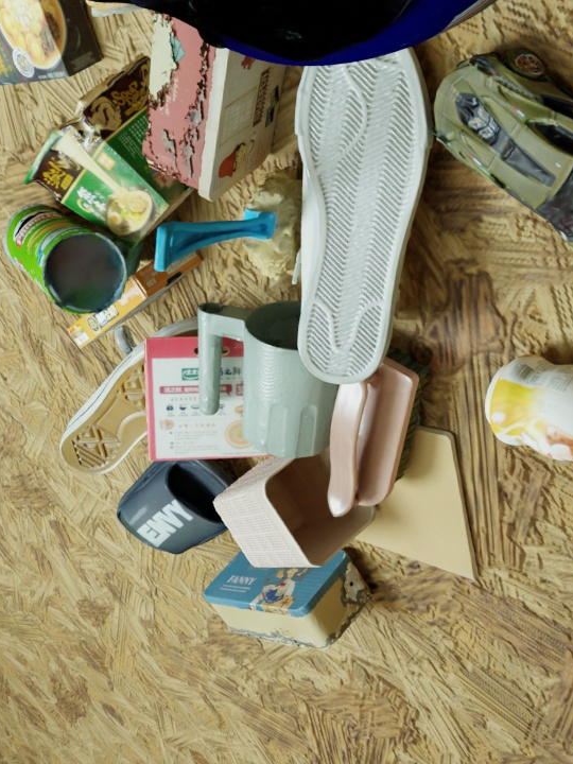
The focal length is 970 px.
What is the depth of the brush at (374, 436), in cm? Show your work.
Opposite edges: (386, 357), (347, 513)
Real size parallel to the image plane: about 12.7 cm
Size in the image = sqrt((386 - 347)^2 + (513 - 357)^2) = 161 px
Depth = focal length * real size / size in the image = 970 * 12.7 / 161 = 76.5 cm
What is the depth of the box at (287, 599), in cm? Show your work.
Opposite edges: (204, 598), (370, 592)
Real size parallel to the image plane: about 16.7 cm
Size in the image = sqrt((370 - 204)^2 + (598 - 592)^2) = 166 px
Depth = focal length * real size / size in the image = 970 * 16.7 / 166 = 97.6 cm
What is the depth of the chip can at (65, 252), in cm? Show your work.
Opposite edges: (21, 209), (113, 302)
Real size parallel to the image plane: about 11.9 cm
Size in the image = sqrt((113 - 21)^2 + (302 - 209)^2) = 131 px
Depth = focal length * real size / size in the image = 970 * 11.9 / 131 = 88.1 cm
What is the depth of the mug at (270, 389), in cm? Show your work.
Opposite edges: (275, 302), (275, 457)
Real size parallel to the image plane: about 12.7 cm
Size in the image = 457 - 302 = 155 px
Depth = focal length * real size / size in the image = 970 * 12.7 / 155 = 79.5 cm
